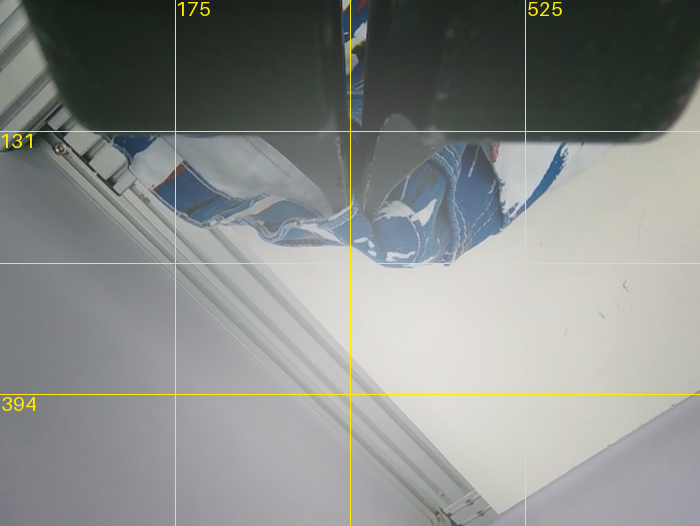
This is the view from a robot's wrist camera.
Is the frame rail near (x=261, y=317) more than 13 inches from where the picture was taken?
Yes.

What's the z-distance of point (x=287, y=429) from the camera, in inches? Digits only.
18.7

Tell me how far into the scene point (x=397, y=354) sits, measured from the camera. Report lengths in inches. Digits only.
19.1

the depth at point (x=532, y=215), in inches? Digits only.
17.3

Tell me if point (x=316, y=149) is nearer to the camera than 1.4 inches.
No.

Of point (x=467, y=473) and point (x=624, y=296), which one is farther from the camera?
point (x=467, y=473)

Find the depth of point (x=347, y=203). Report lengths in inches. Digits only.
4.9

